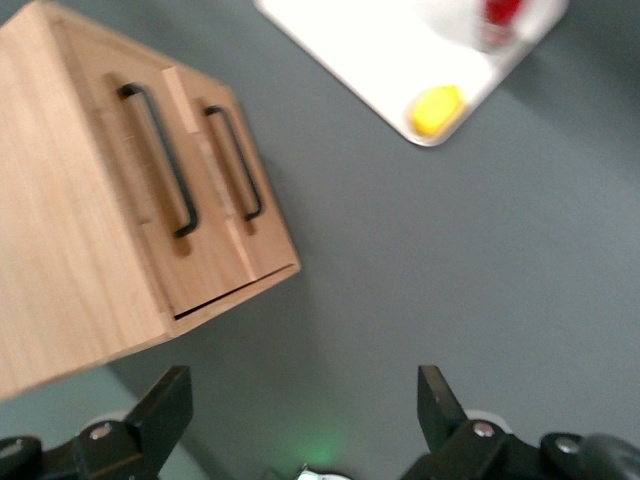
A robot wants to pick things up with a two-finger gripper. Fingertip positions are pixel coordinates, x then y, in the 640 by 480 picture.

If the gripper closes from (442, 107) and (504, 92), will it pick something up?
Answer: No

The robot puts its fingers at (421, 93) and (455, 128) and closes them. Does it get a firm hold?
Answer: Yes

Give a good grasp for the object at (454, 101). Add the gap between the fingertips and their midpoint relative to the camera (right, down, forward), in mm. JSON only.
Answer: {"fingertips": [[419, 95], [455, 129]], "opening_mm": 75, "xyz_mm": [165, -188, 562]}

